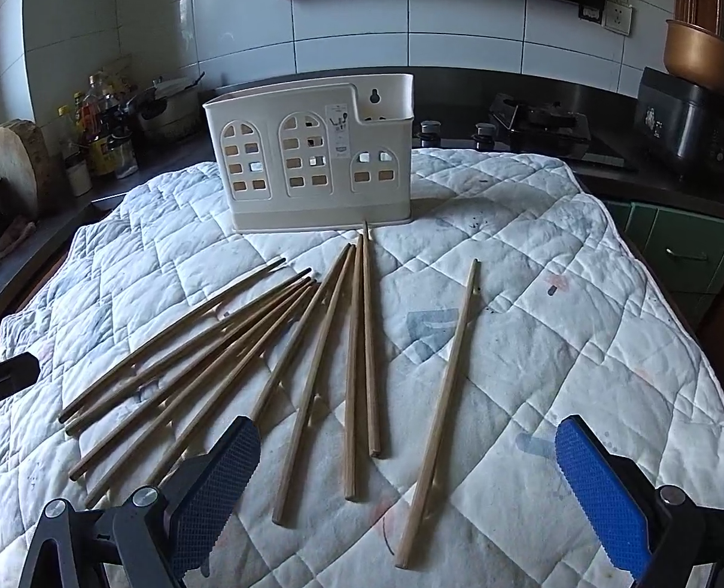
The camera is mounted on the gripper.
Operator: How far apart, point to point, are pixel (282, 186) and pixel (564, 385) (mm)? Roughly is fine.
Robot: 294 millimetres
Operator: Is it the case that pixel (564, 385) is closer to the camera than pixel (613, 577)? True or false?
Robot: false
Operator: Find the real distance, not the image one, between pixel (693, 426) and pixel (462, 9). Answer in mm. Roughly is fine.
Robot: 1080 millimetres
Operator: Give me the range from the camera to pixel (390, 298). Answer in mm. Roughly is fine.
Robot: 275 millimetres
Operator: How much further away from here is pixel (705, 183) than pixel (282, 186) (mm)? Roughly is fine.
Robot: 189 millimetres
